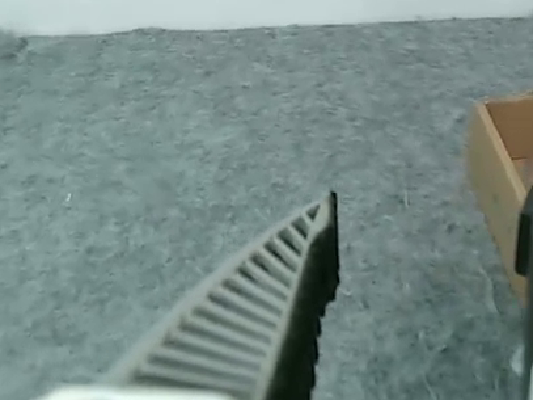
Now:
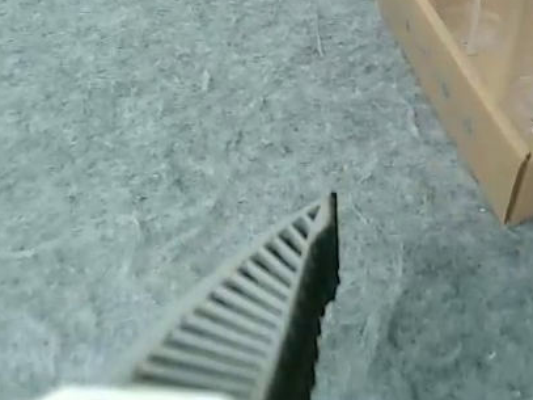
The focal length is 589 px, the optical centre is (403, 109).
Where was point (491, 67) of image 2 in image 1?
out of view
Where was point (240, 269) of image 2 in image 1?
on the gripper
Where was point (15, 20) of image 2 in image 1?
[129, 125]
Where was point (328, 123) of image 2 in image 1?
[405, 282]
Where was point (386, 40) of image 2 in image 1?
[470, 199]
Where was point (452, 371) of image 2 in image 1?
out of view
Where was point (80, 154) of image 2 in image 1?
[171, 275]
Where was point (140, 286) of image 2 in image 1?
out of view
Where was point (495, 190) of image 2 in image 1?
out of view
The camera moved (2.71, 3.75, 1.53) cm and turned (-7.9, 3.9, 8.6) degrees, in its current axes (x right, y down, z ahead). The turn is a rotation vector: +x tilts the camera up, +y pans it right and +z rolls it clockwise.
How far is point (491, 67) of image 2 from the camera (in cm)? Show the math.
Match in image 1: out of view, so can't triangulate
Depth by eye ≈ 30.7 cm
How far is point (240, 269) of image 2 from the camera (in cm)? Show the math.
Match in image 1: it moves with the camera, so can't triangulate
Depth by eye ≈ 9.9 cm
